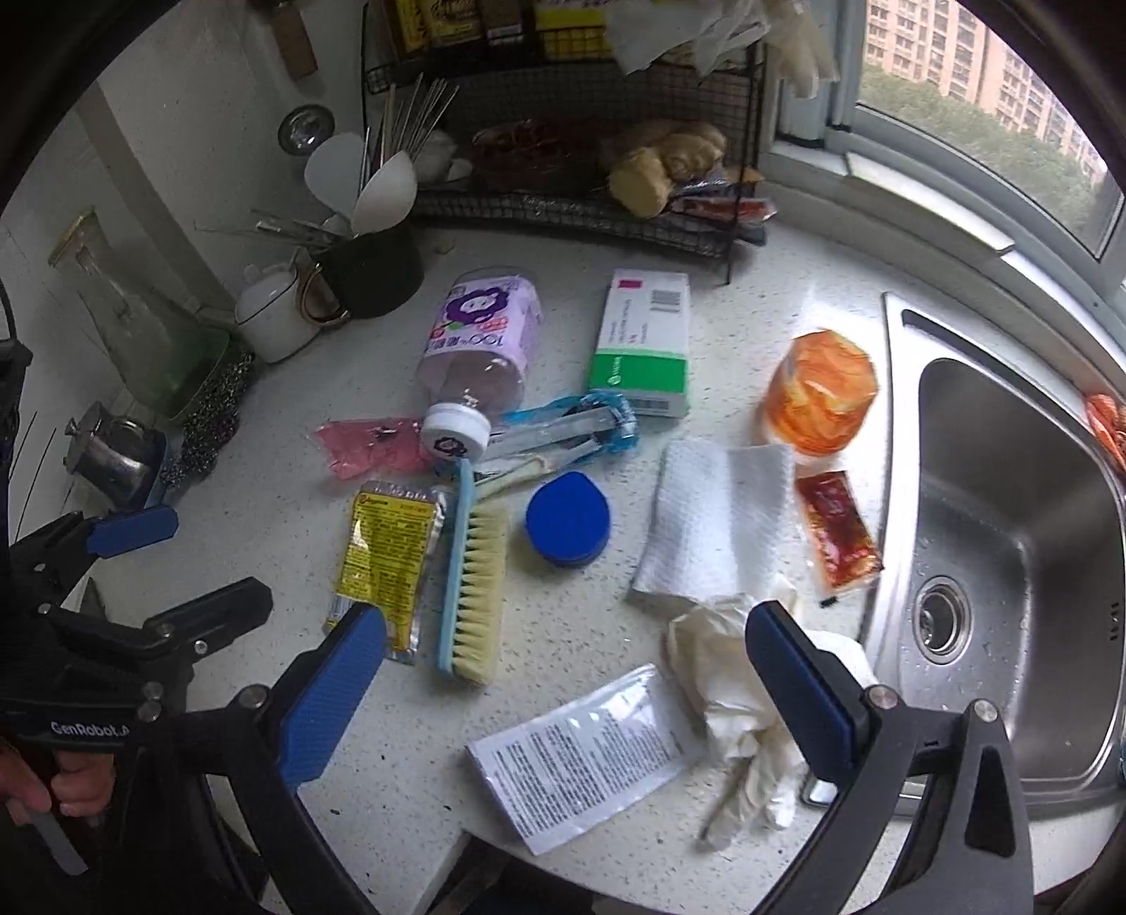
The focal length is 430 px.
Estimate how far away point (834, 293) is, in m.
0.29
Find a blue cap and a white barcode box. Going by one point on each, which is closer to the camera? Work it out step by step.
Blue cap: pixel (568, 512), depth ≈ 20.9 cm
White barcode box: pixel (639, 360), depth ≈ 23.9 cm
Depths: 20.9 < 23.9
Closer to the camera: blue cap
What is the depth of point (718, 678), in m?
0.15
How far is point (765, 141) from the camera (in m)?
0.28
